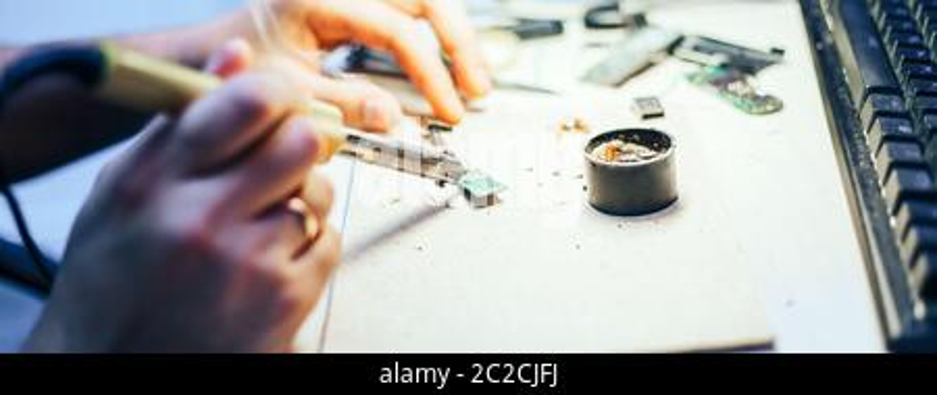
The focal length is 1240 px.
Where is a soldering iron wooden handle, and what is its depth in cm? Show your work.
Location: (188, 88)
Opposite edges: (105, 71), (346, 134)
Apparent size = √((346 - 105)² + (134 - 71)²) = 249 px
Physical size ≈ 8.9 cm
Depth = focal length · physical size / apparent size = 1240 · 8.9 / 249 = 44.3 cm
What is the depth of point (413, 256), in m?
0.566
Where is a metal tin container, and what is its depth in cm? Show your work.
Location: (631, 175)
Opposite edges: (588, 188), (673, 163)
Apparent size = √((673 - 588)² + (188 - 163)²) = 89 px
Physical size ≈ 4.1 cm
Depth = focal length · physical size / apparent size = 1240 · 4.1 / 89 = 57.1 cm
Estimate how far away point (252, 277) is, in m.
0.466
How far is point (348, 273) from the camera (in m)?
0.557
